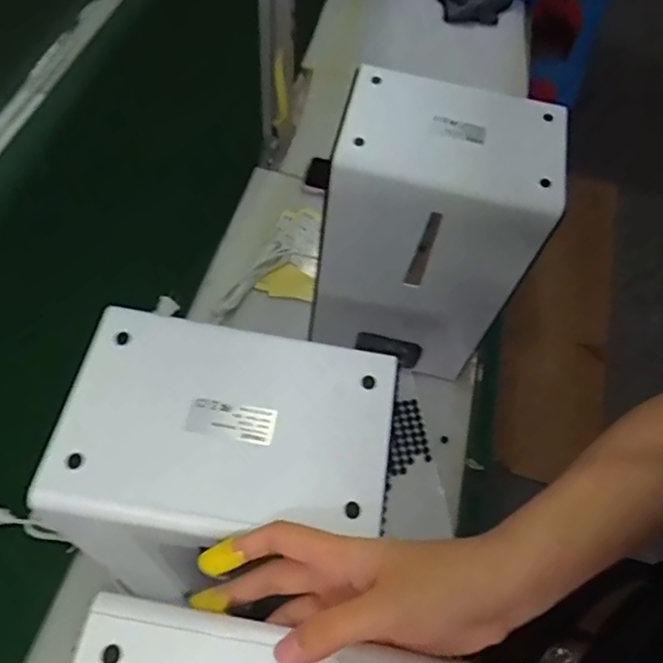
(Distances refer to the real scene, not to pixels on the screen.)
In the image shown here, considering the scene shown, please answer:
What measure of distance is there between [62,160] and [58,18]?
2.393 feet

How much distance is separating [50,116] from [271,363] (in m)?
0.786

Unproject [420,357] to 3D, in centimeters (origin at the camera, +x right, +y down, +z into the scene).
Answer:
(11.4, 3.4, 75.4)

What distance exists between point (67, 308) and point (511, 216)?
83.3cm

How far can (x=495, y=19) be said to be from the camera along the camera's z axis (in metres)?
1.287

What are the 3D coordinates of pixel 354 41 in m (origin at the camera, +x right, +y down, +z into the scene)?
(0.041, -0.509, 1.034)

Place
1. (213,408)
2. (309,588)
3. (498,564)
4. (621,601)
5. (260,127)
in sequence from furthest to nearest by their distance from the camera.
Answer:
(260,127) → (621,601) → (213,408) → (309,588) → (498,564)

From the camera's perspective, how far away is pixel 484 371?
0.779m

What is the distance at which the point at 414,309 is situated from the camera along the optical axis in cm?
66.2

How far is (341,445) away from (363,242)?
22.2 centimetres

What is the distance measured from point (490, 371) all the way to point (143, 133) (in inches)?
27.47

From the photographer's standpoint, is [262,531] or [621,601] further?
[621,601]

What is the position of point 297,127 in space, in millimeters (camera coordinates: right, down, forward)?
(-62, -369, 1061)

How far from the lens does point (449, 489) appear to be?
0.699 m

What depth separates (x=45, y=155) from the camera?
0.993 m

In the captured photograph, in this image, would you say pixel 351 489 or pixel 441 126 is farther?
pixel 441 126

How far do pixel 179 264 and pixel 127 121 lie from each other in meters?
0.261

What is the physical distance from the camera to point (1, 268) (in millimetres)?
993

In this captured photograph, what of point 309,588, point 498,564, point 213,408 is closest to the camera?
point 498,564

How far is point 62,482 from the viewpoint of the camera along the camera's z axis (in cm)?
33.8

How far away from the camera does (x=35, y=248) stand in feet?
3.348

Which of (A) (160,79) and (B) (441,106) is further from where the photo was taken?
(A) (160,79)

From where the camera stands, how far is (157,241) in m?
1.082
